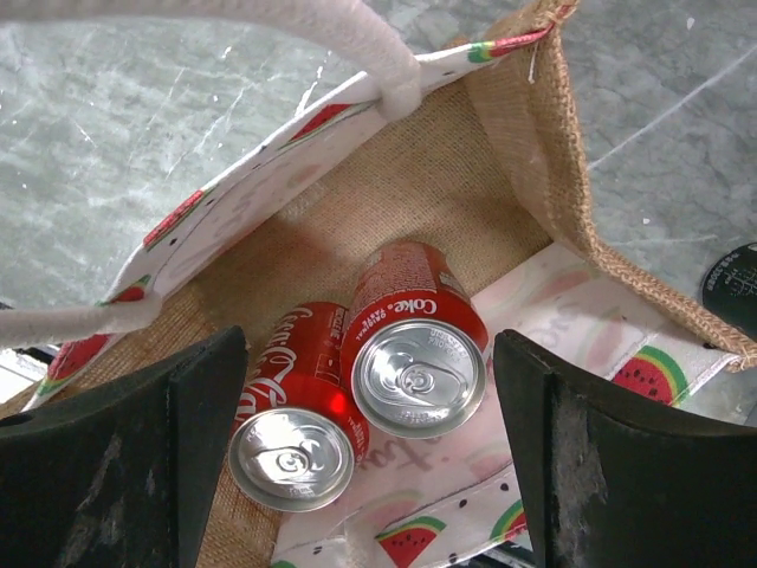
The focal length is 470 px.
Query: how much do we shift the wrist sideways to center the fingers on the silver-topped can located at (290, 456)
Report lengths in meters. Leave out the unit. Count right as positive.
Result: -0.037
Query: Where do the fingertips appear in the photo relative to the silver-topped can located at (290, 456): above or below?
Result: above
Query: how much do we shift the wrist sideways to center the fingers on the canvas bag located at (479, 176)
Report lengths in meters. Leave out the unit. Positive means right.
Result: +0.056
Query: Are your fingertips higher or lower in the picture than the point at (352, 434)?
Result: higher
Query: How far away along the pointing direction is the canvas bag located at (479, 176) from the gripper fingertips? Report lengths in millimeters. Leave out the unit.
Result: 134
